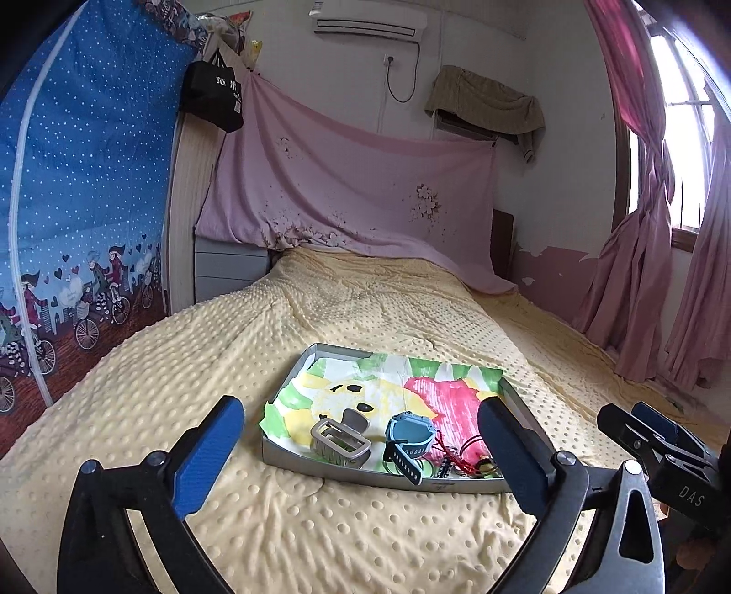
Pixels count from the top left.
(1) Please verify whether the lens is less than 90 cm from point 166,286.
Solution: no
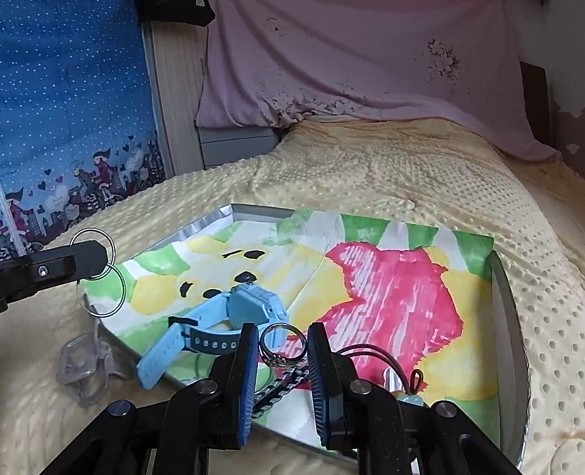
(2) Please verify whether the lens is less than 50 cm from point 449,266.
Solution: yes
